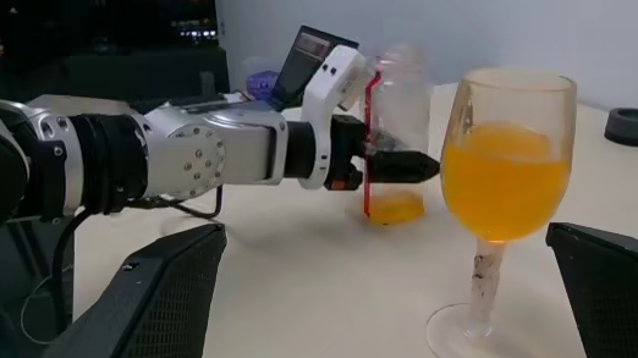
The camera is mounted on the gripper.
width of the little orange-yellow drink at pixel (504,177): 63 millimetres.
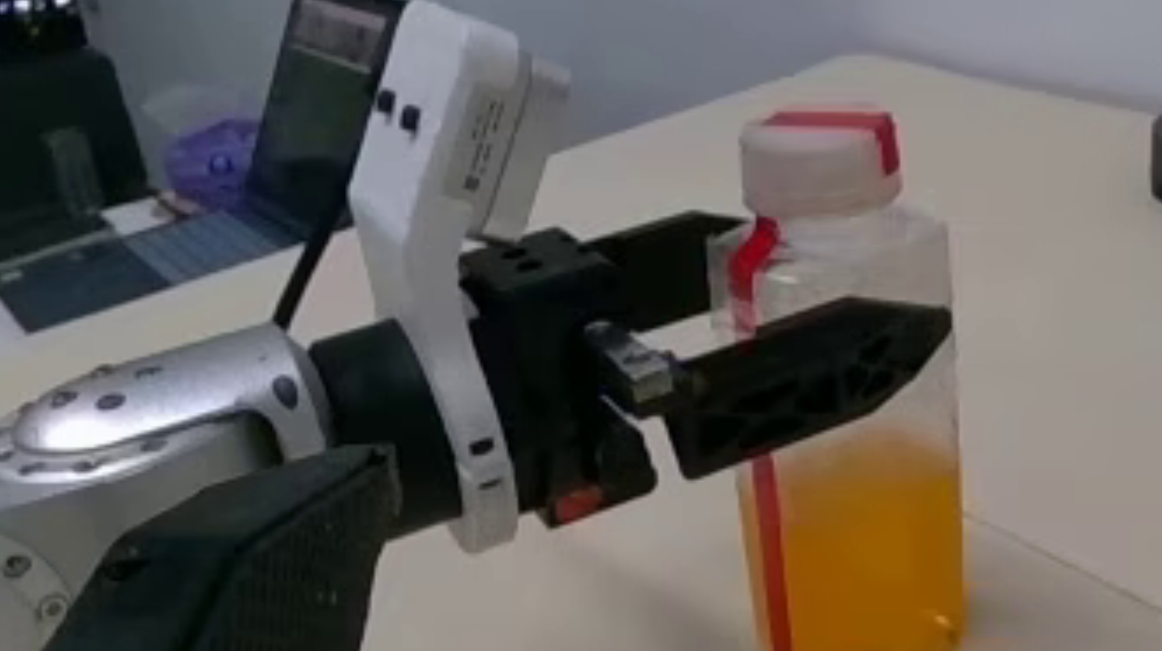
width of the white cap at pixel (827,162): 36 millimetres.
